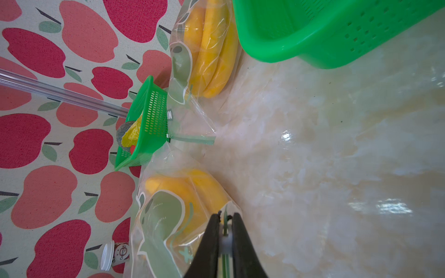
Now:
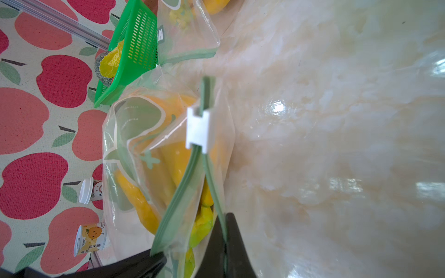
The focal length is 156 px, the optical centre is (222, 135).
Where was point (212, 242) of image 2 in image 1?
on the gripper
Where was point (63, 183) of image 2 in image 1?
[86, 249]
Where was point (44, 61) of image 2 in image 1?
[75, 137]
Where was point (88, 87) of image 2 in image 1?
[110, 152]
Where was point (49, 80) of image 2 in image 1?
[79, 153]
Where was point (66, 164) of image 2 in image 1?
[89, 229]
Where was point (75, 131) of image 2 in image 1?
[98, 195]
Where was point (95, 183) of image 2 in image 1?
[116, 246]
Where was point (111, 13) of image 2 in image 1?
[129, 91]
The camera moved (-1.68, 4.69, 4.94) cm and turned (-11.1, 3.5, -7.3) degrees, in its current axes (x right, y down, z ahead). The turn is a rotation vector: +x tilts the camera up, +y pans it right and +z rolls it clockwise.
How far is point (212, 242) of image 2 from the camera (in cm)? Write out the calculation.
Match in image 1: it moves with the camera, so can't triangulate
Depth ~ 7.1 cm
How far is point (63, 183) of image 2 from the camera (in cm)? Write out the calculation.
Match in image 1: (86, 249)
Lens distortion: small, but non-square pixels can throw off triangulation
Depth ~ 51.9 cm
